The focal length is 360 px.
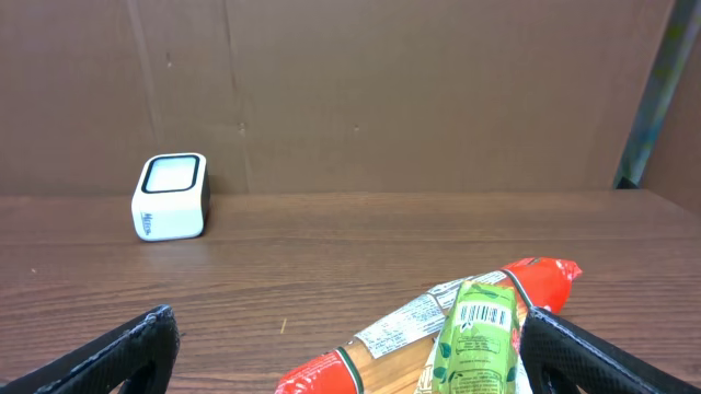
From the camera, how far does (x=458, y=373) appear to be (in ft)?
0.69

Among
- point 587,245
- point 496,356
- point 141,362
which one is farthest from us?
point 587,245

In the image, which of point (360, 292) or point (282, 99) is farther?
point (282, 99)

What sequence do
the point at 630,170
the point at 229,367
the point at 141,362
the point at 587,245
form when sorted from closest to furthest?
1. the point at 141,362
2. the point at 229,367
3. the point at 587,245
4. the point at 630,170

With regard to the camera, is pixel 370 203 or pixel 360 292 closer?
pixel 360 292

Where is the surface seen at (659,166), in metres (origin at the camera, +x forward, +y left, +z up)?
(0.635, -0.564, 0.052)

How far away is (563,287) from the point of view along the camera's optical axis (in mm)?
327

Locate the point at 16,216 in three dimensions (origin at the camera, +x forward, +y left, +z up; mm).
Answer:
(565, 530, -33)

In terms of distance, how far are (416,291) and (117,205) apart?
0.52 metres

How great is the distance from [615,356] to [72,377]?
9.8 cm

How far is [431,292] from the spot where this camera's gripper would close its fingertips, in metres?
0.24

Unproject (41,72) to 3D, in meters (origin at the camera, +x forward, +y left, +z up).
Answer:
(0.563, 0.490, 0.197)

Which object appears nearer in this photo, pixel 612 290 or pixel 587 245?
pixel 612 290

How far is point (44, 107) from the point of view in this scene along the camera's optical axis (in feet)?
1.92

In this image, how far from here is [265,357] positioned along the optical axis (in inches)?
12.41

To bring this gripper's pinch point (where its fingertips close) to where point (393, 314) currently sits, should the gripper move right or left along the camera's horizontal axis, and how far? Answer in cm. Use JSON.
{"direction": "right", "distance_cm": 3.8}

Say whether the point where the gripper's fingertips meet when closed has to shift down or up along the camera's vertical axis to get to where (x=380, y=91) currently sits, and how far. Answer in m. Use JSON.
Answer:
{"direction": "up", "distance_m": 0.205}

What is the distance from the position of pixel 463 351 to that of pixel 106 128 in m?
0.65

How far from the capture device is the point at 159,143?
2.007ft

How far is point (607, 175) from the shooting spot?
25.42 inches

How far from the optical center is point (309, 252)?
0.47 meters

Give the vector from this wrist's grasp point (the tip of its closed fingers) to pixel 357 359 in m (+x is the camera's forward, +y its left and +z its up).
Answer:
(0.142, -0.007, -0.075)

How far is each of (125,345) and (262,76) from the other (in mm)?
549

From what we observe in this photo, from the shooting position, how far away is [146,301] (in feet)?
1.25

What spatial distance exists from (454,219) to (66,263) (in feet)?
1.75

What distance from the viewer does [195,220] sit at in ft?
1.62

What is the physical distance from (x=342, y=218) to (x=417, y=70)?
26.5 cm
